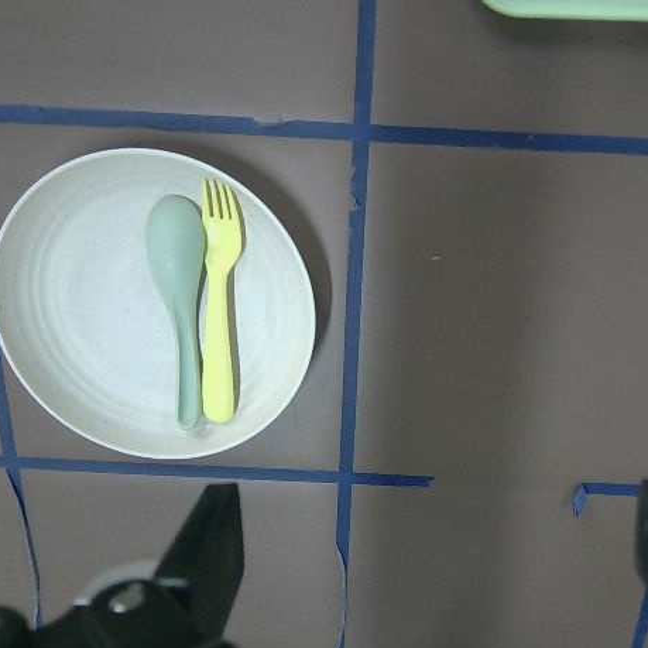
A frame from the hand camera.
Does the plate at column 84, row 340 appear on the left or right relative to the tool tip? Answer in a sentence. Relative to my fingers, the plate at column 84, row 340 is on my left.
What depth does the camera see the plate at column 84, row 340 at? Roughly is fine. Answer in a sentence. From where the picture was taken, the plate at column 84, row 340 is about 431 mm away.
